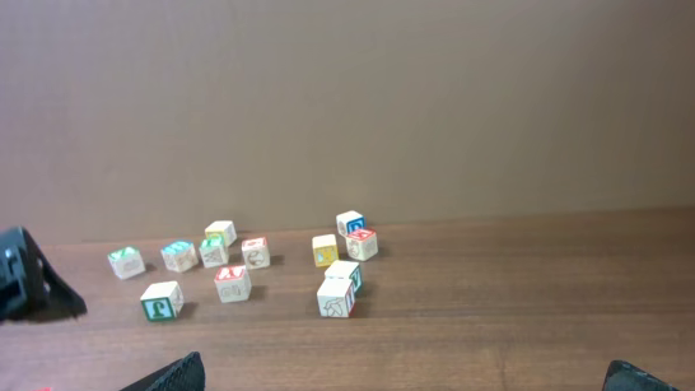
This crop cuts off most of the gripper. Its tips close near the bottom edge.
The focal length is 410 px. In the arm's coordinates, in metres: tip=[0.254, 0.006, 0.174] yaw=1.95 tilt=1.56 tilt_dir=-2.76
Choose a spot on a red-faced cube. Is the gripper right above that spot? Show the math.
Red-faced cube: at (360, 241)
Where the gripper would land: below the image
Offset right in the image ≈ -0.067 m
Offset up in the image ≈ 0.400 m
Image right, in the arm's axes = (cos(yaw), sin(yaw)) = (cos(1.95), sin(1.95)) = (-0.370, 0.929)
Image up, in the arm's axes = (-sin(yaw), cos(yaw)) = (-0.929, -0.370)
Move = offset right · image right + offset up · image up = -0.067 · (-0.370, 0.929) + 0.400 · (-0.929, -0.370) = (-0.347, -0.210) m
Target = tip + move = (0.254, 0.006) + (-0.347, -0.210) = (-0.093, -0.204) m
Distance to move = √((-0.347)² + (-0.210)²) = 0.406 m
Lined up (within 0.02 m)? 0.406 ≥ 0.02, so no
